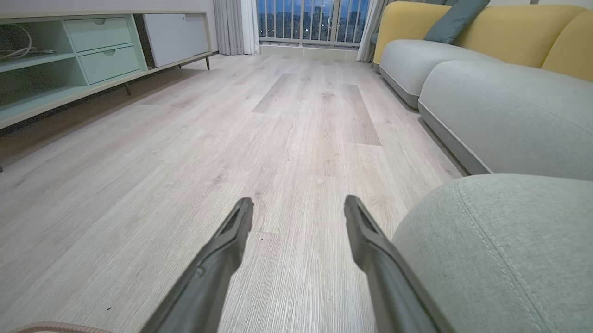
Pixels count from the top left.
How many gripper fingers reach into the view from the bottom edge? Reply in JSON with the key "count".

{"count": 2}

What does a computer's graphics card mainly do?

It processes and produces the images shown on the screen.

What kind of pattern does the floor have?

Pale wood-grain planks

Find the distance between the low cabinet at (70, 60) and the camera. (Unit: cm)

108.8

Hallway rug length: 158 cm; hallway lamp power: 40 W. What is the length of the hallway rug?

158 cm

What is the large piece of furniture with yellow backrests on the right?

It is a sofa.

